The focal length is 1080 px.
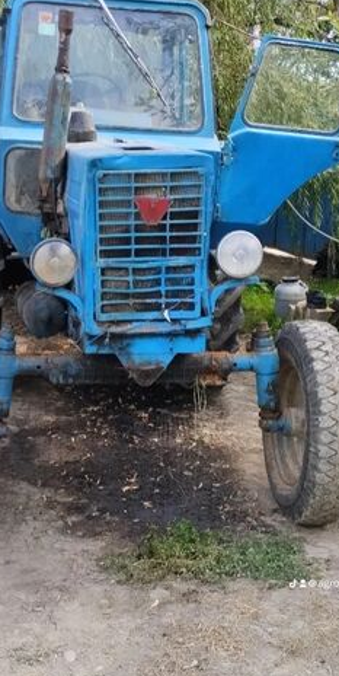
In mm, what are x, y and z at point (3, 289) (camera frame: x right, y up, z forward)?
(-922, 271, 5985)

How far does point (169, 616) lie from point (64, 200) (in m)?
1.92

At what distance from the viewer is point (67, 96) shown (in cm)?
445

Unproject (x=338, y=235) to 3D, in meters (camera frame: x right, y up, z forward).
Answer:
(1.24, 0.75, 7.92)

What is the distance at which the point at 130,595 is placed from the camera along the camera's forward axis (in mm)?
4026

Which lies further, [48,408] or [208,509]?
[48,408]

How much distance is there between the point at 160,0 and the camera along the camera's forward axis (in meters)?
5.48

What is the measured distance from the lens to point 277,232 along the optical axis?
10.6 metres

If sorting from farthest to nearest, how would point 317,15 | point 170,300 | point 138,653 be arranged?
point 317,15, point 170,300, point 138,653

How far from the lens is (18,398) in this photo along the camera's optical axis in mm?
6494

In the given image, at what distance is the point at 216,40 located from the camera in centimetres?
880

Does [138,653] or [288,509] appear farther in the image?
[288,509]

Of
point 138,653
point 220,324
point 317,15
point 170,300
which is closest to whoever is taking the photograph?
point 138,653

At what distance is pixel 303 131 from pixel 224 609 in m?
2.18

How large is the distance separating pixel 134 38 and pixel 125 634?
307 centimetres

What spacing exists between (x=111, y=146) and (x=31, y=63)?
3.63 feet

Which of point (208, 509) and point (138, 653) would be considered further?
point (208, 509)

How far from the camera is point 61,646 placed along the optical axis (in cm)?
366

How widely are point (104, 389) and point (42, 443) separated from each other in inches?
37.9

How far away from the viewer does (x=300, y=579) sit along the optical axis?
4142mm

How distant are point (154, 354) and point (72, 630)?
124cm

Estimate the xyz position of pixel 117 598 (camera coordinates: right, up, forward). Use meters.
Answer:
(-0.19, -0.96, 4.01)

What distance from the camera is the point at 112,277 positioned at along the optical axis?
4476 millimetres
